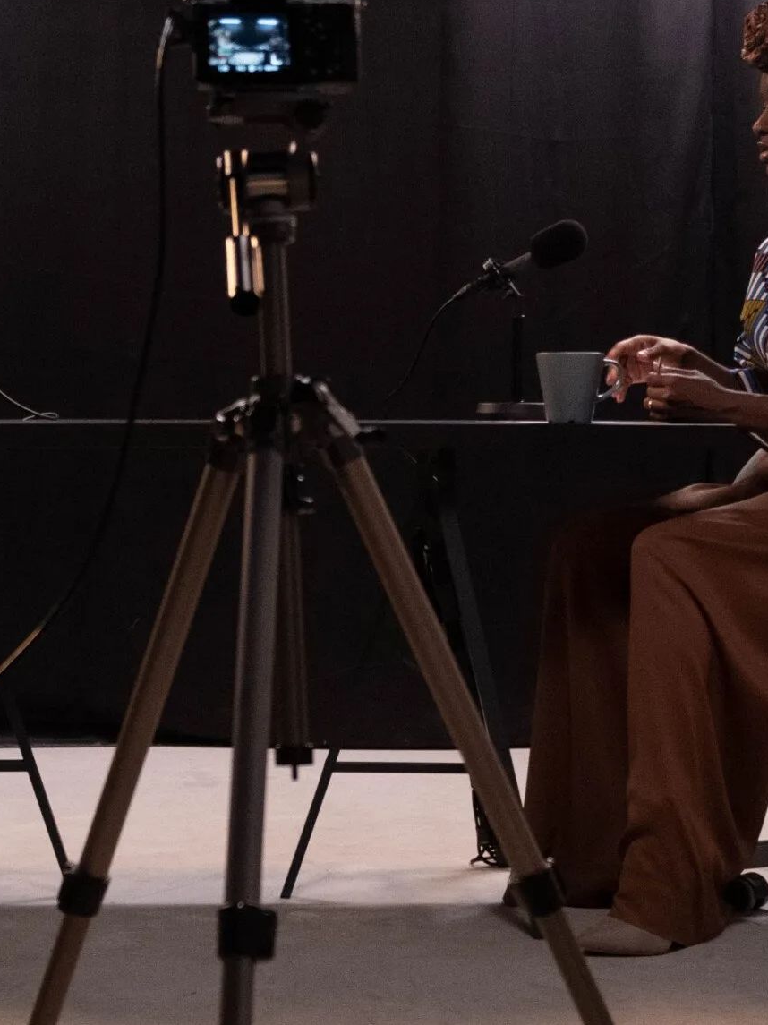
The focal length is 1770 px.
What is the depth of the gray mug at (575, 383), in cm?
256.4
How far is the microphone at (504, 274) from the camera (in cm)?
274.4
